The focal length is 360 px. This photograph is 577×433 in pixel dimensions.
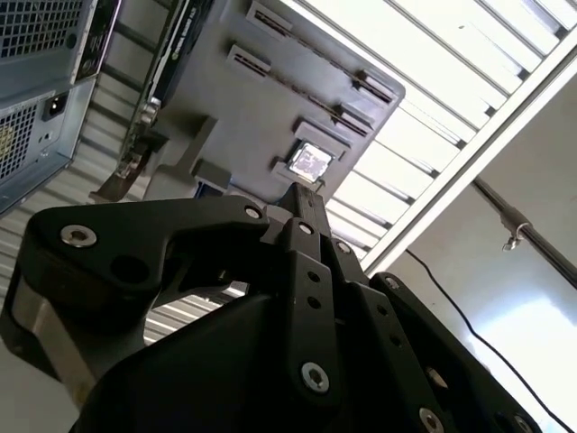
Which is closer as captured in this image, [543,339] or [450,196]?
[450,196]

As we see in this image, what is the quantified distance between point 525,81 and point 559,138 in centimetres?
113.8

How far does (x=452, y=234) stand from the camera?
1436 mm

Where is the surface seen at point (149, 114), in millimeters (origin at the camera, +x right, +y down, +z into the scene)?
(-107, -79, 275)

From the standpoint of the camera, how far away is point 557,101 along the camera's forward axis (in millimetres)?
1145

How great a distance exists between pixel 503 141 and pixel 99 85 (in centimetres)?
40.3

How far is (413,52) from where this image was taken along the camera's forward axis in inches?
12.57

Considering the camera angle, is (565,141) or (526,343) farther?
(526,343)

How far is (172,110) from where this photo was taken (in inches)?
13.34

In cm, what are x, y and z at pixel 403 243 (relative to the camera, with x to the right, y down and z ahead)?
(14.0, 3.3, 43.0)

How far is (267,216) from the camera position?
116 mm

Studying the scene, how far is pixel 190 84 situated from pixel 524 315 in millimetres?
1946

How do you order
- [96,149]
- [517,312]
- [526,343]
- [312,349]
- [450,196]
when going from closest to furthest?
[312,349] < [96,149] < [450,196] < [517,312] < [526,343]

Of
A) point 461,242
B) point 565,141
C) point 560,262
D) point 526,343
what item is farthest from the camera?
point 526,343

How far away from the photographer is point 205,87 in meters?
0.33

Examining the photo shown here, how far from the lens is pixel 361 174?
1.258ft

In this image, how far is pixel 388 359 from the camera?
74 mm

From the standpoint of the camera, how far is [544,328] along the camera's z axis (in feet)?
5.77

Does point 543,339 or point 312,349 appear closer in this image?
point 312,349

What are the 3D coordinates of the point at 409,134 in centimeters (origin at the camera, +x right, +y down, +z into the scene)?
(12.4, -8.2, 36.1)

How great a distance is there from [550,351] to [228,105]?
2245mm

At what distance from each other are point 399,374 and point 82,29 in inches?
11.78

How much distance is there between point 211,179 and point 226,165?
0.104 feet
